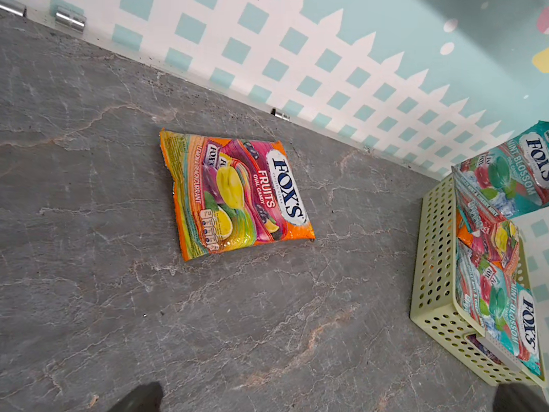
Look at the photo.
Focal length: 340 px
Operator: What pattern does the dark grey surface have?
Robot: Marble-like veins
Operator: Please identify which of point (273, 6) and point (464, 87) is nearest the camera.
Robot: point (273, 6)
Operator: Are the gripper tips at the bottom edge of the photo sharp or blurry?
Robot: Blurry
Operator: For this photo, is the orange bag at (237, 195) or the basket at (433, 275) closer to the camera?
Robot: orange bag
Operator: How long would a straight line from the basket at (433, 275) to the orange bag at (237, 195) be? Use centimeters. No need to be exact. Number only.
Robot: 30
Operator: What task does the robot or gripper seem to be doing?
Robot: Moving candy bags to or from a basket
